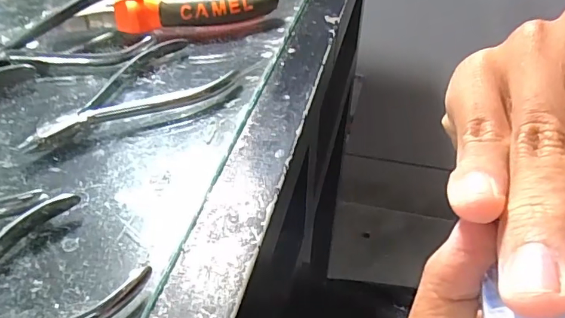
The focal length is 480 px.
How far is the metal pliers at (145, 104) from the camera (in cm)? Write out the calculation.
Edge pixels: (24, 141), (234, 83)
Physical span across the line of sight ≈ 12.2 cm
Span in pixels = √((234 - 24)² + (141 - 83)²) = 218 px
Distance from the camera = focal length × physical span / span in pixels = 480 × 12.2 / 218 = 26.9 cm
